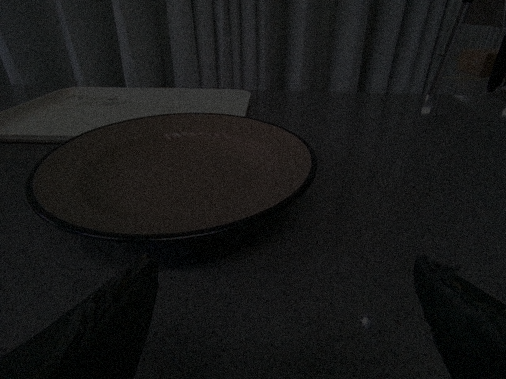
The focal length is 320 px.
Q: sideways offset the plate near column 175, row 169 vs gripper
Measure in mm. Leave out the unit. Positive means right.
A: -84
